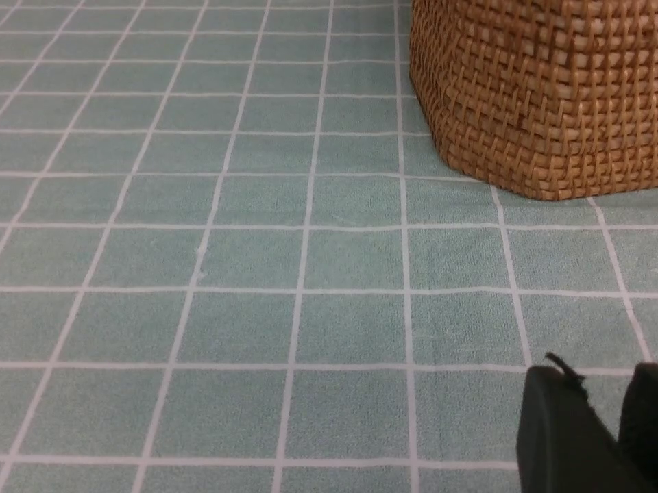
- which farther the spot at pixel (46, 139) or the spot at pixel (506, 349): The spot at pixel (46, 139).
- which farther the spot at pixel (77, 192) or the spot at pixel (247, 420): The spot at pixel (77, 192).
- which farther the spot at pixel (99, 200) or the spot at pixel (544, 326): The spot at pixel (99, 200).
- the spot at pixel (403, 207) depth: 330 millimeters.
